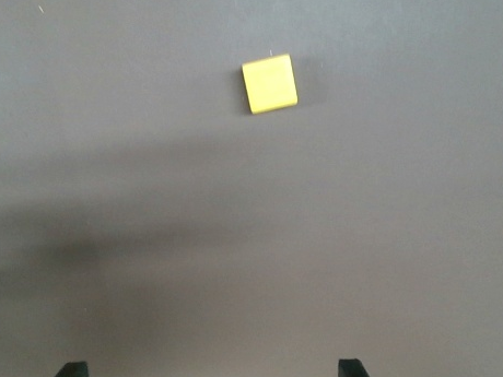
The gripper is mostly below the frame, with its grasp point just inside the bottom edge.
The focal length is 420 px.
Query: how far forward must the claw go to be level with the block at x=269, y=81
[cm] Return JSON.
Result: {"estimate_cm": 30.1}
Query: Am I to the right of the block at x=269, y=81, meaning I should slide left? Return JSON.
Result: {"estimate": false}
